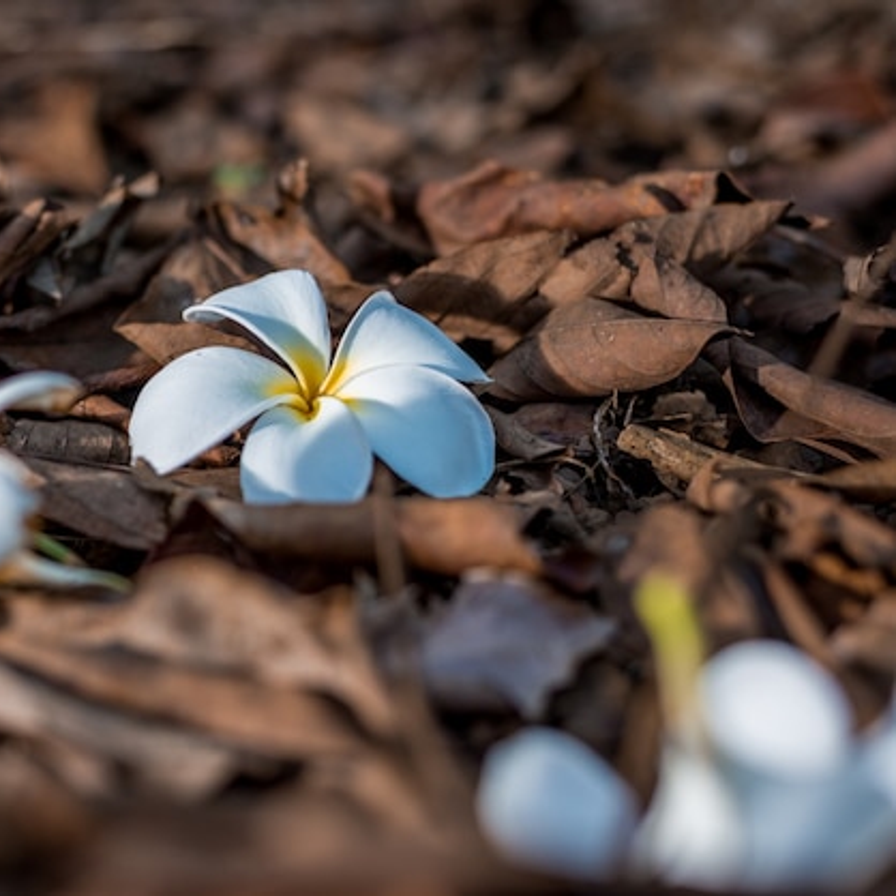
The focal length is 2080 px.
distance camera to the white plumeria flower at (x=320, y=399) ... 409 mm
the white plumeria flower at (x=320, y=399) tip-to-tip length ... 65 mm
